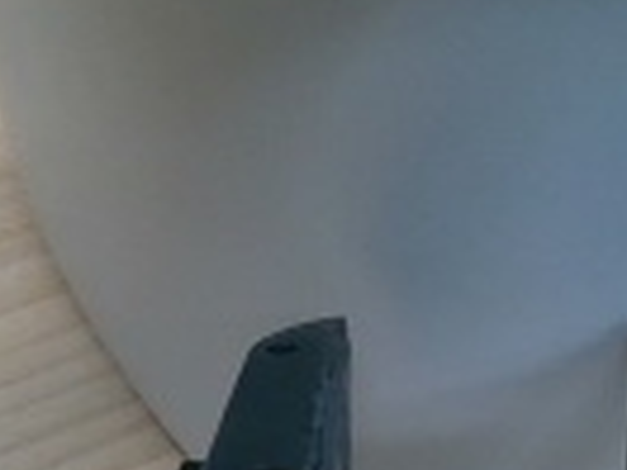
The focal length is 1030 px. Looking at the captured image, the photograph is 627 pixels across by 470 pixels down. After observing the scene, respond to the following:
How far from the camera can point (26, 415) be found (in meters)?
0.18

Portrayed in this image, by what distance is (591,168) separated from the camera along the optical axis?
0.376 ft

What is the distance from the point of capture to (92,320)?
0.620ft

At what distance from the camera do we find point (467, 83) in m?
0.11

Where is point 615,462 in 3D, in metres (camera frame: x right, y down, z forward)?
(0.039, 0.029, 0.127)

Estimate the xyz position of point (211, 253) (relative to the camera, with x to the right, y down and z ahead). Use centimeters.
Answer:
(-1.2, 0.3, 13.0)

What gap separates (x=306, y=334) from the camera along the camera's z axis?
0.10m

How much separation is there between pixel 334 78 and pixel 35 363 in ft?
0.32

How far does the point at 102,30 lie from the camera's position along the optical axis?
0.14 m

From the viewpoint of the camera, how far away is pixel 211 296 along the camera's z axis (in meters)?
0.14

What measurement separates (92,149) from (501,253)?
2.50 inches

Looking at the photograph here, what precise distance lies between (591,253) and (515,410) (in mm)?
21

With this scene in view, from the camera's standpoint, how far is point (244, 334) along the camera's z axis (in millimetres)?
136

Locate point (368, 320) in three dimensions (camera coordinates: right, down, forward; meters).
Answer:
(0.006, 0.010, 0.116)

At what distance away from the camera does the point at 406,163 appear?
0.12 m

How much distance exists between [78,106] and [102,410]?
57 millimetres
